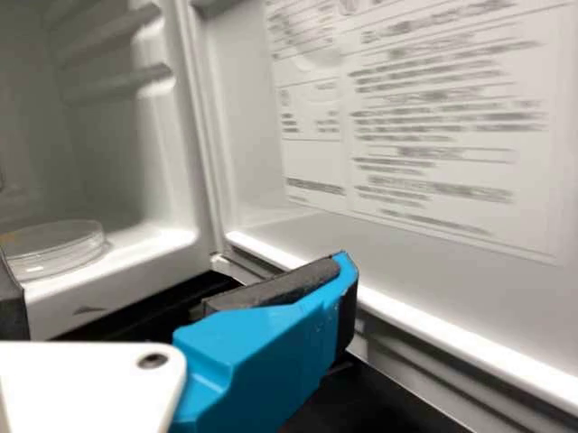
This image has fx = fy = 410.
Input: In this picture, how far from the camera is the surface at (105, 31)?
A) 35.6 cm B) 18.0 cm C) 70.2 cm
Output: A
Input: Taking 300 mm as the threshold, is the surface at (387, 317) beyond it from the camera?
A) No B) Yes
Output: A
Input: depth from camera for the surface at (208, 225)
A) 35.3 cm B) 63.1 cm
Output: A
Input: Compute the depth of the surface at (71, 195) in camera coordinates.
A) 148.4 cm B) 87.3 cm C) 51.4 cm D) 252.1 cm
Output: C
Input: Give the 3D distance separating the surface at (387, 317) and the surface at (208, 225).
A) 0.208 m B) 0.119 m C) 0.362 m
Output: A
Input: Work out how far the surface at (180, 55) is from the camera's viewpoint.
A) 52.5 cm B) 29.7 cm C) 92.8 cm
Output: B
